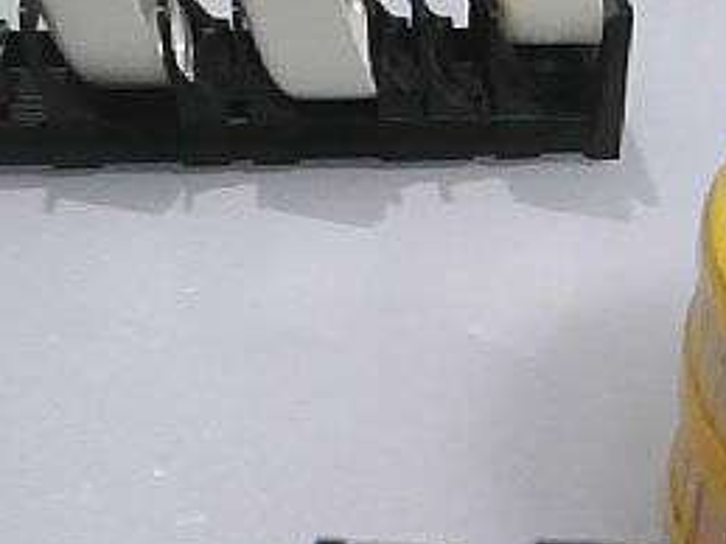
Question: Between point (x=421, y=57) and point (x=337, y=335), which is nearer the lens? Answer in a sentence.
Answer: It looks like point (x=337, y=335) is nearer.

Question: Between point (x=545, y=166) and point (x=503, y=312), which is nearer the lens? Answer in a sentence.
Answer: It looks like point (x=503, y=312) is nearer.

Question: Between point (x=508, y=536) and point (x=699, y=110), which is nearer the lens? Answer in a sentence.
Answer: It looks like point (x=508, y=536) is nearer.

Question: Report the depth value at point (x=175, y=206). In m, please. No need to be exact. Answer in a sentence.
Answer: The camera is 0.65 m from point (x=175, y=206).

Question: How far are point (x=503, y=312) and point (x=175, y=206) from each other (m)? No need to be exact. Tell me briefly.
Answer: 0.17 m

